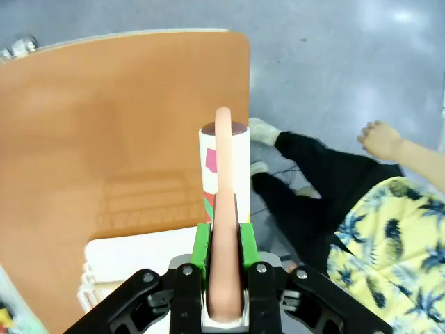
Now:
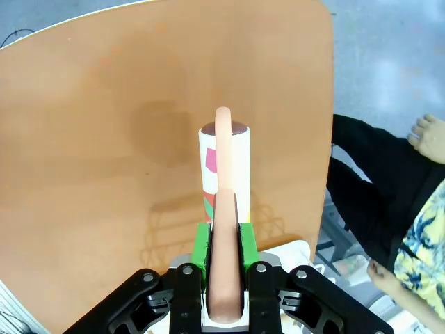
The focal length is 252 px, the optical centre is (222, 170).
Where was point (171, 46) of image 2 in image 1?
[127, 67]
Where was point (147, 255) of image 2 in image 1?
[101, 219]
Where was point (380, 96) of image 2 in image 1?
[347, 118]
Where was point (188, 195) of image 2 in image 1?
[134, 172]
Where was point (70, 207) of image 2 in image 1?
[50, 174]
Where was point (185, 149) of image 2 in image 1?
[132, 138]
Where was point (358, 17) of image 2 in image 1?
[329, 43]
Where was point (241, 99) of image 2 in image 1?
[173, 104]
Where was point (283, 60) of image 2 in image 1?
[206, 78]
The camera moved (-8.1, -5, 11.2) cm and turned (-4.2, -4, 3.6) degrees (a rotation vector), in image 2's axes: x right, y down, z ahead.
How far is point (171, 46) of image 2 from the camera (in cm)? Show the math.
Same point in image 1: (127, 67)
Lens distortion: too large to triangulate
Depth by eye ≈ 23.6 cm
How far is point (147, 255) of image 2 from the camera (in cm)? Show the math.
Same point in image 1: (101, 219)
Lens distortion: too large to triangulate
Depth by eye ≈ 34.1 cm
